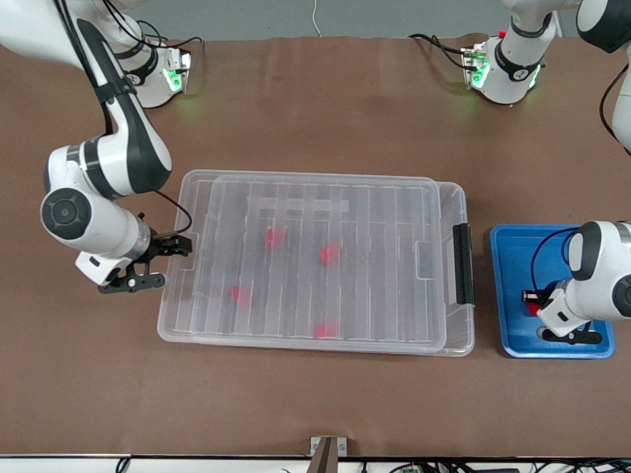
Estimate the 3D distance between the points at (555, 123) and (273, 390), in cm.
107.7
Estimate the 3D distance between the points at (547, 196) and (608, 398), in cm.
51.6
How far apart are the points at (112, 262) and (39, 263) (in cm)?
57.8
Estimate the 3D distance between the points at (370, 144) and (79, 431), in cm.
102.5
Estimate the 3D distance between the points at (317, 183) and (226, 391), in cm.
53.3
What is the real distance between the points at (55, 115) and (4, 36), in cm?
82.1
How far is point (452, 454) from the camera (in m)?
0.96
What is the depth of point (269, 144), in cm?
125.3
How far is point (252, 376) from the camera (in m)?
1.03
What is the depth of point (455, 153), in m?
1.23
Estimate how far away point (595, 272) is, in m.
0.74
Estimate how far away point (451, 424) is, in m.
0.98
